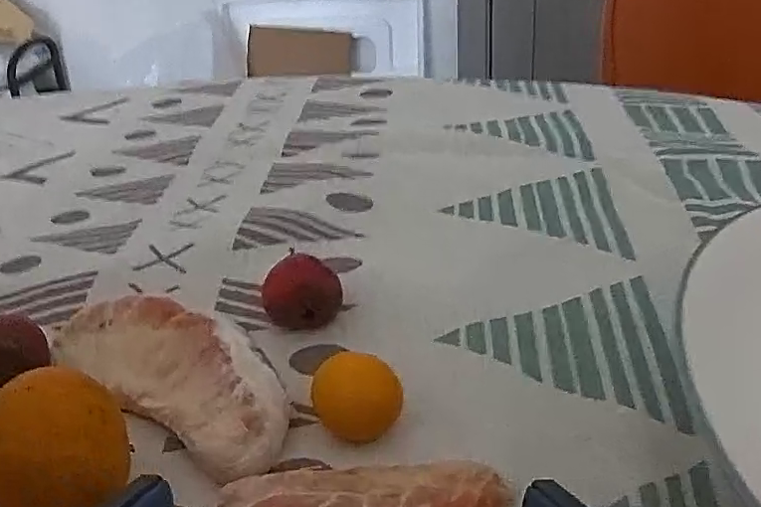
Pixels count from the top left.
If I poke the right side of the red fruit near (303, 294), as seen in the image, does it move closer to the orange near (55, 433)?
yes

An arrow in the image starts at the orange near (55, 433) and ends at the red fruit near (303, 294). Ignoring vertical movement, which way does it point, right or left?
right

